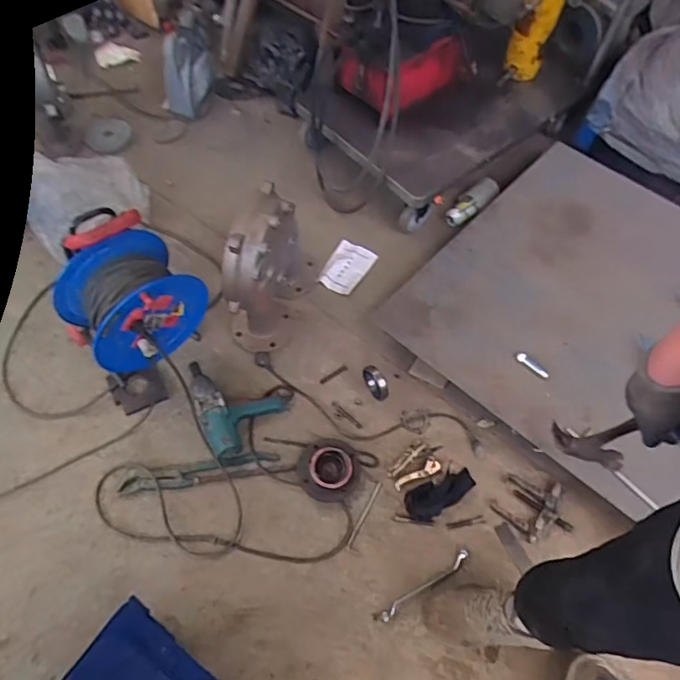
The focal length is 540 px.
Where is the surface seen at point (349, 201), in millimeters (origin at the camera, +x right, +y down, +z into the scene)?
(30, -435, 1697)

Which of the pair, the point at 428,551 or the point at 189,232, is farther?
the point at 189,232

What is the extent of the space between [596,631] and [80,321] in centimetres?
122.8

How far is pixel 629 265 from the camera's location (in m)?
1.581

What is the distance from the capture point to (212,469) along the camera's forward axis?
4.281ft

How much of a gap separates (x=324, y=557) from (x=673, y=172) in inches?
63.75

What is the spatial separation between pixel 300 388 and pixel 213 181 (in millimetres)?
806

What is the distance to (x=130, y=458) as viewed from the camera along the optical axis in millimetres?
1327

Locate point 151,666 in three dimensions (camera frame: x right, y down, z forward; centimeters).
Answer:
(-32.0, 55.5, 92.1)

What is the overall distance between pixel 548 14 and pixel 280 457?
164.5cm

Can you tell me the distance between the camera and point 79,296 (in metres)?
1.233

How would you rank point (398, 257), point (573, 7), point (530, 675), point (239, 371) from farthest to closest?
point (573, 7) → point (398, 257) → point (239, 371) → point (530, 675)

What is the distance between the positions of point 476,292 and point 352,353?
39.1cm

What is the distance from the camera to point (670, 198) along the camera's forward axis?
1747mm

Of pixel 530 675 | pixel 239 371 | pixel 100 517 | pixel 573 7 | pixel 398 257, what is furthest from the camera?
pixel 573 7

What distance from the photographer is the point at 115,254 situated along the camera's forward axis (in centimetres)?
126.4

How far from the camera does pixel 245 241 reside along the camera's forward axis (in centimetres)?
125.7

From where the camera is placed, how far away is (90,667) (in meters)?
0.903

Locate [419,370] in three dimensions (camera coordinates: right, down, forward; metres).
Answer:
(0.216, 0.084, 1.479)

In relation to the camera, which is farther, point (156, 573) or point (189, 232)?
point (189, 232)

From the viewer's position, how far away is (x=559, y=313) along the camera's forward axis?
150.9 centimetres

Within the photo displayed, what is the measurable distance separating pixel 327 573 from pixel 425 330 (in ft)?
2.110

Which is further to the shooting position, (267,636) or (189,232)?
(189,232)
